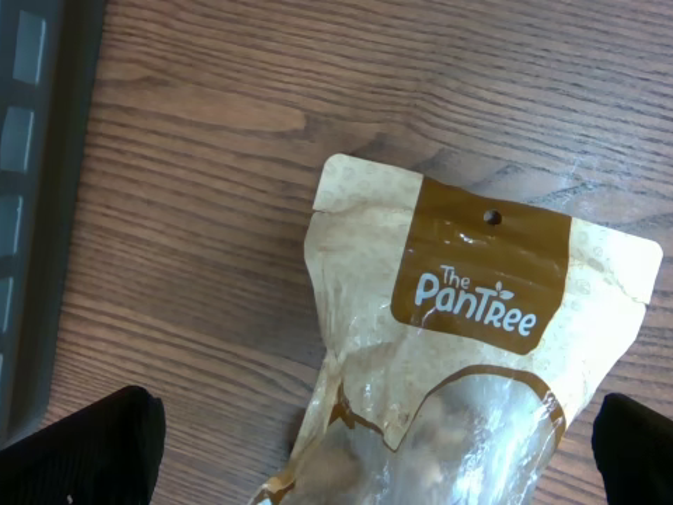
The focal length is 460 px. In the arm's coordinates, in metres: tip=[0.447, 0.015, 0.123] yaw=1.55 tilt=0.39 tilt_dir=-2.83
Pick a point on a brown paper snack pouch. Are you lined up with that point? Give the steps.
Brown paper snack pouch: pixel (481, 292)
Spot straight below the gripper: (401, 318)
Error right in the picture ≈ 0.032 m
Error up in the picture ≈ 0.011 m
Picture right, in the arm's axes = (cos(yaw), sin(yaw)) = (cos(1.55), sin(1.55)) = (0.021, 1.000)
Picture up, in the arm's axes = (-sin(yaw), cos(yaw)) = (-1.000, 0.021)
Move = error right × picture right + error up × picture up = 0.032 × (0.021, 1.000) + 0.011 × (-1.000, 0.021) = (-0.010, 0.032) m
Goal = tip + move = (0.447, 0.015) + (-0.010, 0.032) = (0.437, 0.047) m
Length of the move = √((-0.010)² + 0.032²) = 0.034 m
Lined up (within 0.02 m)? 0.034 ≥ 0.02, so no
